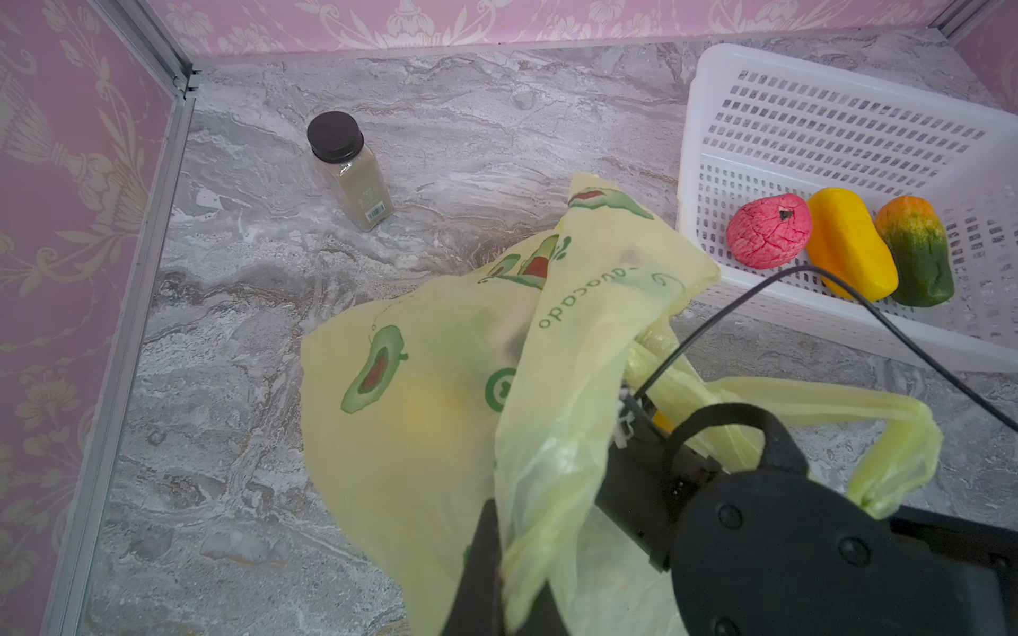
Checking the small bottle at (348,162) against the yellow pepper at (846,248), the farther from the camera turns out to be the yellow pepper.
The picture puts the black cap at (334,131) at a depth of 11.9in.
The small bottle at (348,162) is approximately 1.8in in width.
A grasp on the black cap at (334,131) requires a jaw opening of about 1.6in.
